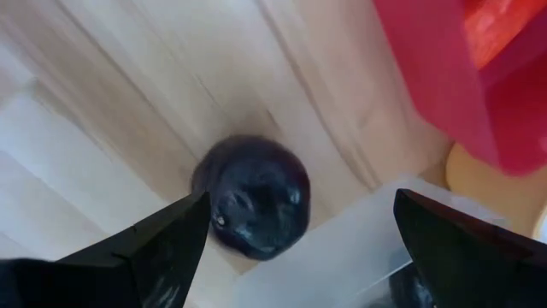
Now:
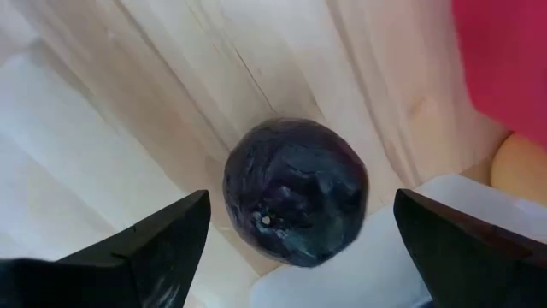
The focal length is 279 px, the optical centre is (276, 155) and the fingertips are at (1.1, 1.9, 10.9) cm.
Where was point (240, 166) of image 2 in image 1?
[202, 176]
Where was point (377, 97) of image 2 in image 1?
[327, 109]
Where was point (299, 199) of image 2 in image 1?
[249, 203]
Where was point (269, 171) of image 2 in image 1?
[224, 181]
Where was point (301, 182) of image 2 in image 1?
[250, 189]
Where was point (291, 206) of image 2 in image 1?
[242, 209]
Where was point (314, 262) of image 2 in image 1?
[267, 256]
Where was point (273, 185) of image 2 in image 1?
[227, 192]
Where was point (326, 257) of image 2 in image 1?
[277, 251]
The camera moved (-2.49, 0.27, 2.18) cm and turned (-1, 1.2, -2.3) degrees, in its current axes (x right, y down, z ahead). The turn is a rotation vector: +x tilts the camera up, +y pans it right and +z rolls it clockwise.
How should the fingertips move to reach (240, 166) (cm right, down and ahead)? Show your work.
Match in image 1: (202, 176)
Lens distortion: small
Corrected for the turn = (202, 176) rotated by (1, -1.2, 2.3) degrees = (195, 168)
Parallax in x = 195 - 240 = -45 px
Pixels from centre = 195 - 276 = -81 px
Depth = (focal length * move right - pixels from centre * move ahead) / parallax = (279 * (-2.49) - (-81) * 2.18) / (-45) = (-694.71 - (-176.58)) / (-45) = -518.13 / (-45) = 11.5 cm
Right of the camera = (x - centre x) * depth / focal length = (240 - 276) * 11.5 / 279 = -1.5 cm
Down from the camera = (y - centre y) * depth / focal length = (166 - 155) * 11.5 / 279 = 0.5 cm
Offset = (right, down, depth) - fingertips = (-1.5, 0.5, 11.5) - (1.1, 1.9, 10.9) = (-2.6, -1.4, 0.6) cm
Between the fingers? maybe
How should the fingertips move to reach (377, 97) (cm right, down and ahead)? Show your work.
Match in image 1: (327, 109)
Lens distortion: small
Corrected for the turn = (327, 109) rotated by (1, -1.2, 2.3) degrees = (323, 106)
Parallax in x = 323 - 377 = -54 px
Pixels from centre = 323 - 276 = 47 px
Depth = (focal length * move right - pixels from centre * move ahead) / parallax = (279 * (-2.49) - 47 * 2.18) / (-54) = (-694.71 - 102.46) / (-54) = -797.17 / (-54) = 14.8 cm
Right of the camera = (x - centre x) * depth / focal length = (377 - 276) * 14.8 / 279 = 5.4 cm
Down from the camera = (y - centre y) * depth / focal length = (97 - 155) * 14.8 / 279 = -3.1 cm
Offset = (right, down, depth) - fingertips = (5.4, -3.1, 14.8) - (1.1, 1.9, 10.9) = (4.3, -5.0, 3.9) cm
Between the fingers? no
